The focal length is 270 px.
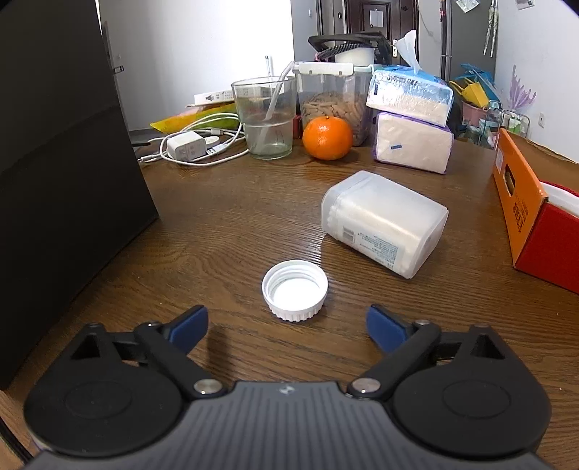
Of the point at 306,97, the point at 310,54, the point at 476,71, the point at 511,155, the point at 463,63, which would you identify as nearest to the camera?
the point at 511,155

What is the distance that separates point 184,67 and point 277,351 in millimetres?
3380

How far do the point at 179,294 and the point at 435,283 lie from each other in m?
0.19

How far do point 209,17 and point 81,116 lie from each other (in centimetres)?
298.1

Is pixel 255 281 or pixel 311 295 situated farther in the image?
pixel 255 281

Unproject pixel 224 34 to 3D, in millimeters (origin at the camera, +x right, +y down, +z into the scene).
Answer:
(-659, -2127, 2119)

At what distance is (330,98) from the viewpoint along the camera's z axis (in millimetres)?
342

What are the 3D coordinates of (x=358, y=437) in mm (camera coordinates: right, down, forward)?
(14, 39, 42)

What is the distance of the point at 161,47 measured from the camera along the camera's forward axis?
7.872ft

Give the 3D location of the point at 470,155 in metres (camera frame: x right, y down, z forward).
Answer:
(0.304, -0.143, 0.359)

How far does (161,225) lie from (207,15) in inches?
118.95

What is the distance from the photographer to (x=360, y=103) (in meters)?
0.33

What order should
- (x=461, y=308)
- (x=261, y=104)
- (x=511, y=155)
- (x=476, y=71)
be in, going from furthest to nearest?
1. (x=476, y=71)
2. (x=261, y=104)
3. (x=511, y=155)
4. (x=461, y=308)

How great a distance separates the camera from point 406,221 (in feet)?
0.56

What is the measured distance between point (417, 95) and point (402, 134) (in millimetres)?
55

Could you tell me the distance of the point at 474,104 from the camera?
176.6cm

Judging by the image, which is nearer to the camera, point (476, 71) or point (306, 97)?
point (306, 97)

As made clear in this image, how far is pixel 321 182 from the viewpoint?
0.30 meters

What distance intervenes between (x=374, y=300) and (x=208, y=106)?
446 mm

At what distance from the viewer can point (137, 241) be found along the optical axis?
0.788 ft

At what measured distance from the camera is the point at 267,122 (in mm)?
322

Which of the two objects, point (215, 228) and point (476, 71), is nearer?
point (215, 228)

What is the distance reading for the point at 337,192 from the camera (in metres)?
0.20
